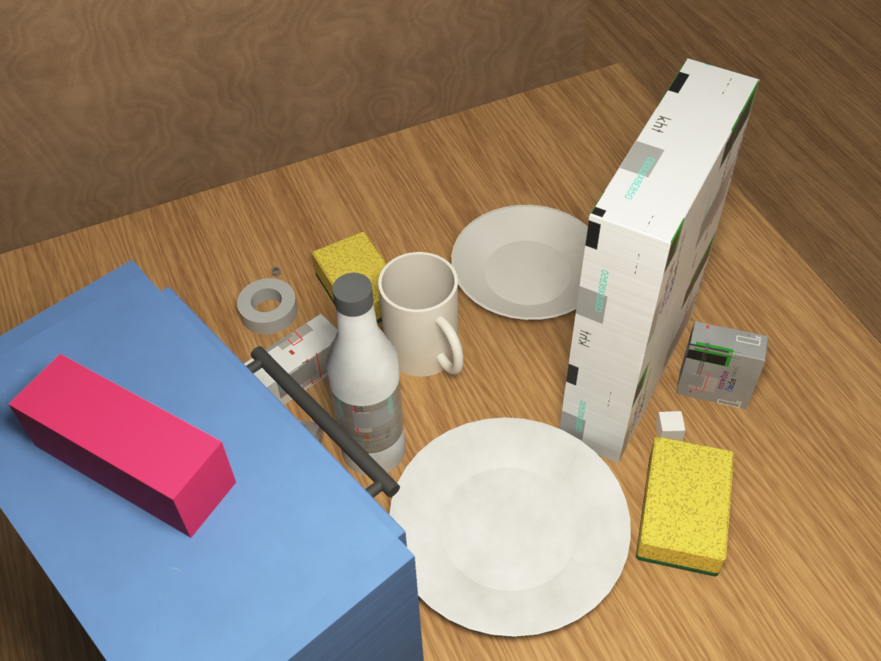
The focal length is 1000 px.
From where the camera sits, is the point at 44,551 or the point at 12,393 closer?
the point at 44,551

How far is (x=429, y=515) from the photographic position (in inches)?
34.79

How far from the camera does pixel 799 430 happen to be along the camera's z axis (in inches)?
37.04

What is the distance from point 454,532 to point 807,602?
30.2 cm

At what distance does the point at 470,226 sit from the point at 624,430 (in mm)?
313

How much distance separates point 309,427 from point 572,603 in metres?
0.28

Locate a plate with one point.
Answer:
(512, 526)

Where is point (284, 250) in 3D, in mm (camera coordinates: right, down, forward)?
(-171, -88, 1096)

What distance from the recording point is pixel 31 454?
612 mm

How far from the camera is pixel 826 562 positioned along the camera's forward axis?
2.816ft

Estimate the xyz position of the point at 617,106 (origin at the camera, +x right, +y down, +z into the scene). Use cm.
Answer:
(21.8, -27.7, 123.5)

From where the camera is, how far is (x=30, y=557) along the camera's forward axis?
2.869 feet

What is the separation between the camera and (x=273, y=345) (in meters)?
0.96

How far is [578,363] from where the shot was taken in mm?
840

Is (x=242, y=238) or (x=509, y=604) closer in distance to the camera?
(x=509, y=604)

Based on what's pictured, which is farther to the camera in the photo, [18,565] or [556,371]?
[556,371]

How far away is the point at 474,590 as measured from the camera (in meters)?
0.84

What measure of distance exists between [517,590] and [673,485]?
16.3 centimetres
